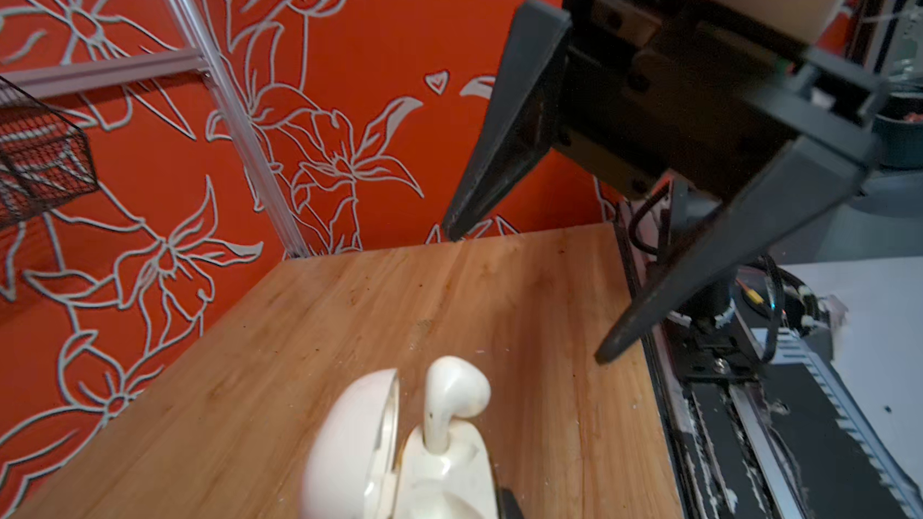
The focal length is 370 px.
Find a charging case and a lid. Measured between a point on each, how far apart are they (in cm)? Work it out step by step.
Charging case: at (428, 499), depth ~ 7.2 cm
Lid: at (347, 479), depth ~ 6.8 cm
Difference across the image ~ 1.6 cm
Depth difference = 7.2 - 6.8 = 0.4 cm
Total distance = sqrt(difference across the image**2 + depth difference**2) = sqrt(1.6**2 + 0.4**2) = 1.6 cm
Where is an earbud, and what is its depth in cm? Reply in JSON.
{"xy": [450, 374], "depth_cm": 9.1}
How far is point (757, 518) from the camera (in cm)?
25.4
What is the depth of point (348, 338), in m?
0.542
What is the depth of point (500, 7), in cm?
56.9
